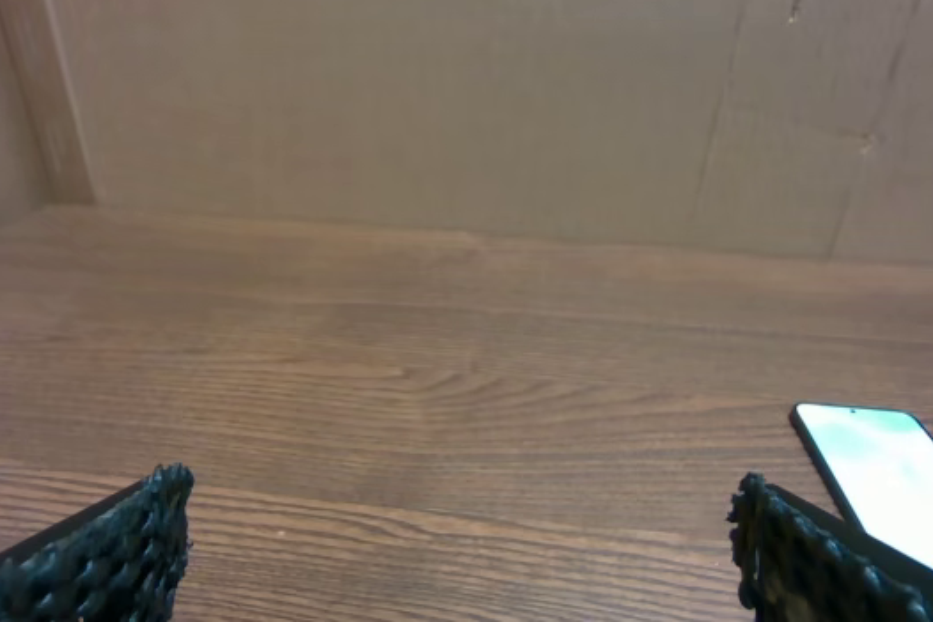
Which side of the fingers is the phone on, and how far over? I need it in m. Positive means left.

-0.24

